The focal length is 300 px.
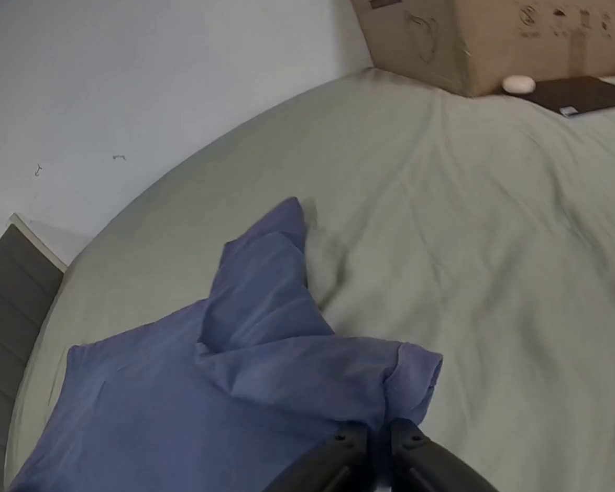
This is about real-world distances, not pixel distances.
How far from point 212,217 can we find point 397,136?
30.5cm

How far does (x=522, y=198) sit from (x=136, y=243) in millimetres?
705

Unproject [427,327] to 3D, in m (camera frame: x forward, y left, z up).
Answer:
(0.182, -0.079, -0.054)

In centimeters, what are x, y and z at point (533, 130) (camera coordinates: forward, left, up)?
(29.2, -27.5, 16.5)

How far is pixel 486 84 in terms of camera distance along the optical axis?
0.420 m

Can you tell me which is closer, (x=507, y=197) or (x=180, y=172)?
(x=507, y=197)

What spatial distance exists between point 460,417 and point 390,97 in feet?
1.954

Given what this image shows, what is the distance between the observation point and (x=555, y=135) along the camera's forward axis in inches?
10.56

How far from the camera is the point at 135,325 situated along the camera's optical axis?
37.3cm

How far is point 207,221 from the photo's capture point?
474 mm

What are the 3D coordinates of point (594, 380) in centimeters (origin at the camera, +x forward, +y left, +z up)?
(10.1, -16.1, -7.1)

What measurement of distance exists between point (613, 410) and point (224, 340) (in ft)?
0.922

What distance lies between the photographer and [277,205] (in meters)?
0.361

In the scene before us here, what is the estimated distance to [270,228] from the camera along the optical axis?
320mm

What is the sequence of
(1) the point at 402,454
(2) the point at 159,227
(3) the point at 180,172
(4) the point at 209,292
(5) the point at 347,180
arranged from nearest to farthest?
(1) the point at 402,454 → (4) the point at 209,292 → (5) the point at 347,180 → (2) the point at 159,227 → (3) the point at 180,172

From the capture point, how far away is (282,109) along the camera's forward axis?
859 mm

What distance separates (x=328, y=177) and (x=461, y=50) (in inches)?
12.95

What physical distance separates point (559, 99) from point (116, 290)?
83.9cm

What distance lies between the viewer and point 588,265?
0.490ft

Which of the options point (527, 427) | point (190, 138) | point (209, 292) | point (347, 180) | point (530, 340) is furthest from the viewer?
point (190, 138)

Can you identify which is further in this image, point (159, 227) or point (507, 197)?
point (159, 227)

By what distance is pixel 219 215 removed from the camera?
0.468 meters

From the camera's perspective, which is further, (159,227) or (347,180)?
(159,227)
